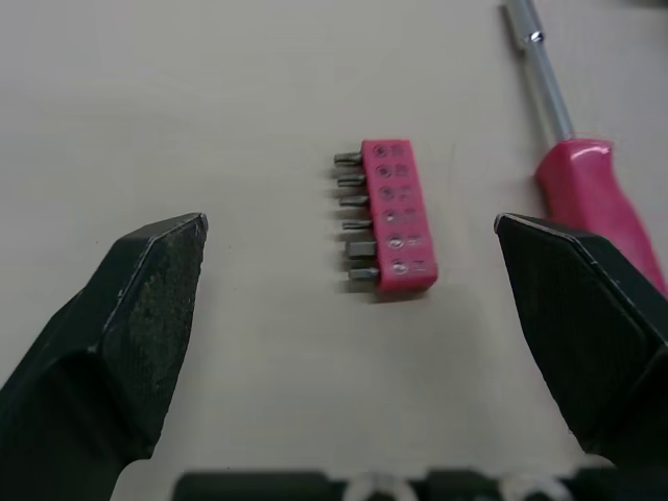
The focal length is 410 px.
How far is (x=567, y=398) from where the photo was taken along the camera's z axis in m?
0.071

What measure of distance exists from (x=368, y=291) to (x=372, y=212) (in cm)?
2.4

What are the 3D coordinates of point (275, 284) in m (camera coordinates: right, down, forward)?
(-0.017, 0.010, 0.117)

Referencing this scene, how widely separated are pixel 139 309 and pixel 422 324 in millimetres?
72

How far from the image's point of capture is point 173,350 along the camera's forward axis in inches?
2.94

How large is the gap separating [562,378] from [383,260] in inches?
2.15

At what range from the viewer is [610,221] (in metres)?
0.116

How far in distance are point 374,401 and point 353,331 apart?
0.019 metres

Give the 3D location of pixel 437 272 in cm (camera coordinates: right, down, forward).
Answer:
(2.9, 0.7, 11.5)

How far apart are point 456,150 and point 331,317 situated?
0.074 m

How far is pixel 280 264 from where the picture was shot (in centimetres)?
12.0

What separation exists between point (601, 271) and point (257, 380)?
78mm

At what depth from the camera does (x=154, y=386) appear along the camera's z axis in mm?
67

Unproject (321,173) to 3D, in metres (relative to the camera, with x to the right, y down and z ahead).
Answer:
(-0.004, -0.025, 0.135)

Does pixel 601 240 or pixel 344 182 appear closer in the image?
pixel 601 240

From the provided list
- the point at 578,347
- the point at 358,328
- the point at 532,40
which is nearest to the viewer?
the point at 578,347

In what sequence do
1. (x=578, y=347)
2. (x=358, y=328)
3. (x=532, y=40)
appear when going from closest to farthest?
(x=578, y=347) < (x=358, y=328) < (x=532, y=40)

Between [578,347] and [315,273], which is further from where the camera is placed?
[315,273]

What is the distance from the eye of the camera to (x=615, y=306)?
2.36 inches

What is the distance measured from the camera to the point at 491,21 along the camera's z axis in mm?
177

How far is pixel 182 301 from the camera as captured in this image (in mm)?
80

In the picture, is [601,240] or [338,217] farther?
[338,217]

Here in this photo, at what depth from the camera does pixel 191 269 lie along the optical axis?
87mm
